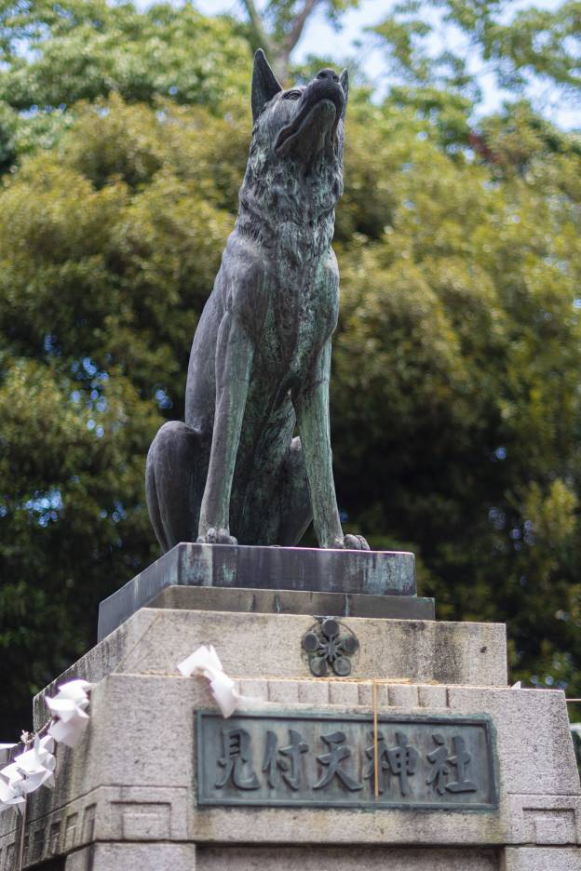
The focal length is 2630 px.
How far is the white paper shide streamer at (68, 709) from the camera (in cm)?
1002.3
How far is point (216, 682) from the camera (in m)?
9.828
